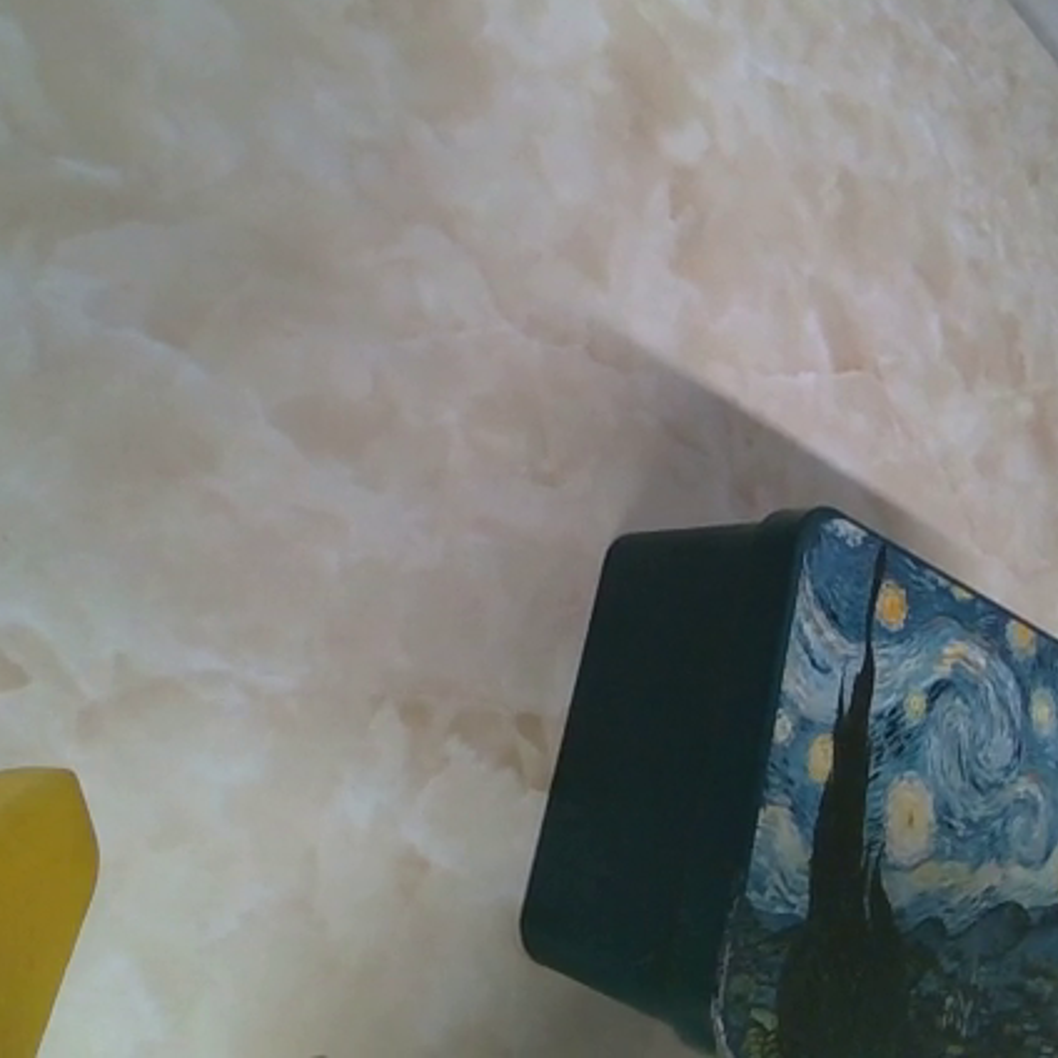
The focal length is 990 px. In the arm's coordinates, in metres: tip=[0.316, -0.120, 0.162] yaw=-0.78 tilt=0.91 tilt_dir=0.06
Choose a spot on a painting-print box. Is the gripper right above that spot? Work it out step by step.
Painting-print box: at (829, 759)
Going straight down, the gripper lands at: (113, 721)
Offset right in the image: about 0.141 m
Offset up in the image: about -0.009 m
Image right, in the arm's axes = (cos(yaw), sin(yaw)) = (cos(-0.78), sin(-0.78)) = (0.711, -0.703)
Image up, in the arm's axes = (-sin(yaw), cos(yaw)) = (0.703, 0.711)
Move = offset right * image right + offset up * image up = 0.141 * (0.711, -0.703) + (-0.009) * (0.703, 0.711) = (0.094, -0.106) m
Target = tip + move = (0.316, -0.120) + (0.094, -0.106) = (0.410, -0.226) m
Length of the move = sqrt(0.094^2 + (-0.106)^2) = 0.142 m
Lined up (within 0.02 m)? 0.142 >= 0.02, so no
